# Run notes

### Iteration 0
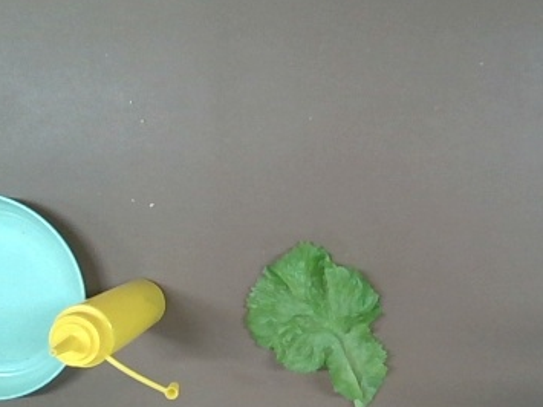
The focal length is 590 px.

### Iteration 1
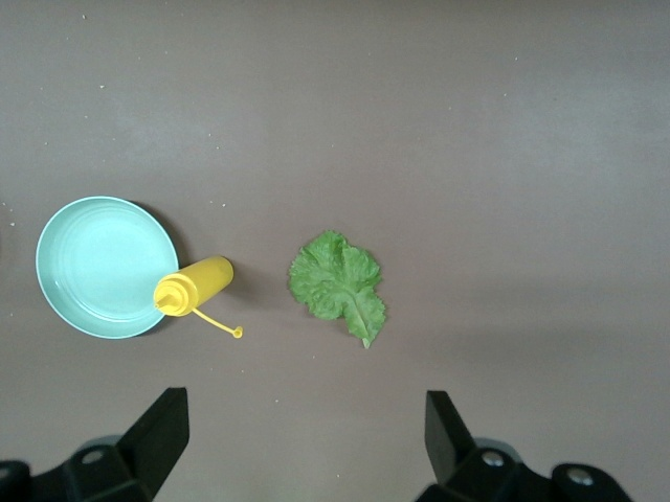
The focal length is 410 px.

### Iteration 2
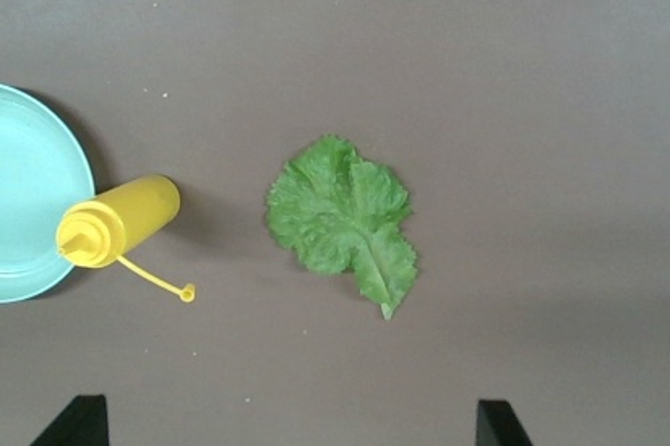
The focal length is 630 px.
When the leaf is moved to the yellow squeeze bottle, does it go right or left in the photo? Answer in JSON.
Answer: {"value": "left"}
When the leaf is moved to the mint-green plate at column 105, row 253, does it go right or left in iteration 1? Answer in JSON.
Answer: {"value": "left"}
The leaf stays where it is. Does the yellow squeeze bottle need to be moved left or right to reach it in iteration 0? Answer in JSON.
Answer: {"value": "right"}
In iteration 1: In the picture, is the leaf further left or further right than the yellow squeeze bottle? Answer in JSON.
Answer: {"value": "right"}
